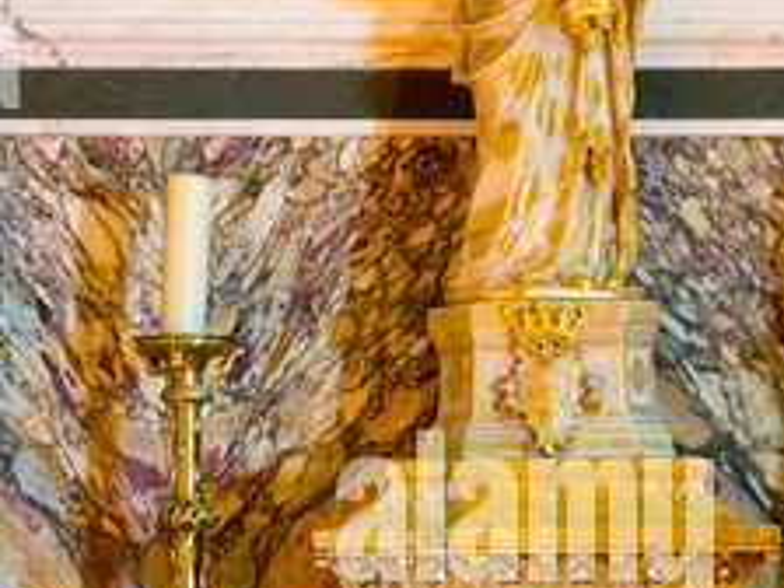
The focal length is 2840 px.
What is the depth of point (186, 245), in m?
6.473
